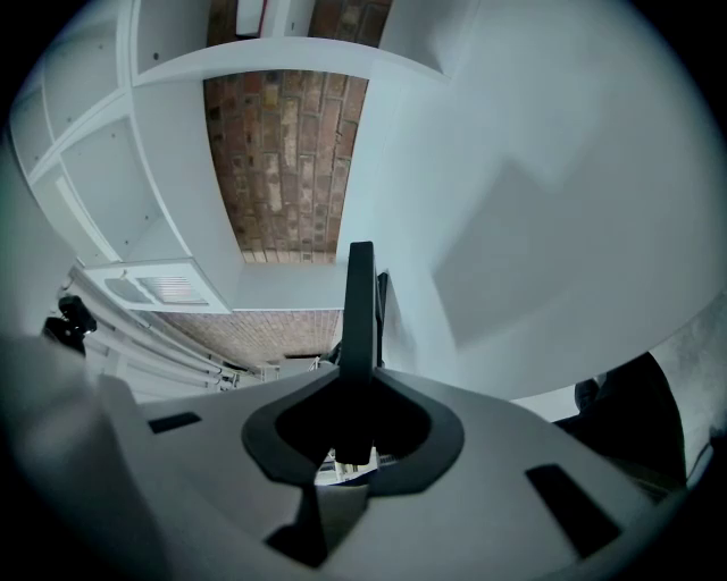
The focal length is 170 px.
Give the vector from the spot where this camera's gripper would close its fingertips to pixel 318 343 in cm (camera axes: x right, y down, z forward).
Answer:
(-50.5, 66.6, 199.6)

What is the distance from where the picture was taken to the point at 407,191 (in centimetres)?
30.9

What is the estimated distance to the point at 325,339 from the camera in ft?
6.569

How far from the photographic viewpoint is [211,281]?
0.445 m

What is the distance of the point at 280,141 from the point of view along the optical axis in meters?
0.410

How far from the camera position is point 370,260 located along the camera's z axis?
0.113m

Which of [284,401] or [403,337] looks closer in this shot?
[284,401]

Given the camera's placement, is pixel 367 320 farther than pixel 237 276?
No

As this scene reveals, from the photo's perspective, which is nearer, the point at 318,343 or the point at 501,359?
the point at 501,359

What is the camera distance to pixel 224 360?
257.3 cm

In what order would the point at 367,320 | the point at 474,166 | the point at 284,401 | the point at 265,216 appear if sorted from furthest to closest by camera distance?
1. the point at 265,216
2. the point at 474,166
3. the point at 367,320
4. the point at 284,401

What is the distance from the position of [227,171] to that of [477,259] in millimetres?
740

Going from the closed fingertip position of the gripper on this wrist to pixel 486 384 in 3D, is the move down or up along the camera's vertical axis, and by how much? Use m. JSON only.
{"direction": "down", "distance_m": 0.053}

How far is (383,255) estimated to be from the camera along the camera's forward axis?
1.447 ft

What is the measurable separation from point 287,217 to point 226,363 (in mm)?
3509

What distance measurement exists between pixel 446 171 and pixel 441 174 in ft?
0.040

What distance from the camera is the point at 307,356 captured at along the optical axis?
2648 millimetres

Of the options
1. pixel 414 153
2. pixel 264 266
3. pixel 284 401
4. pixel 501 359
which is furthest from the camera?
pixel 264 266

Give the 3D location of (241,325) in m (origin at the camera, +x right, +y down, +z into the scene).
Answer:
(-1.108, 0.361, 1.422)

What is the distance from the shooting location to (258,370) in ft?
10.848

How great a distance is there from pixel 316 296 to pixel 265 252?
365 mm

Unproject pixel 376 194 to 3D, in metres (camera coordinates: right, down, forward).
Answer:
(0.053, -0.275, 0.474)

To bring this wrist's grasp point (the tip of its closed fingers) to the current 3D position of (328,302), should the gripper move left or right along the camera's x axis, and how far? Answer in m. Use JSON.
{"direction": "left", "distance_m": 0.115}

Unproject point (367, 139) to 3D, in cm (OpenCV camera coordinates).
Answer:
(2.4, -41.1, 39.0)

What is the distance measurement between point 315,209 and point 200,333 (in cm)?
201.1

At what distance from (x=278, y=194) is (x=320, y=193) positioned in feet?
0.517

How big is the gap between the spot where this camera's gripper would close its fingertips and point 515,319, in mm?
154
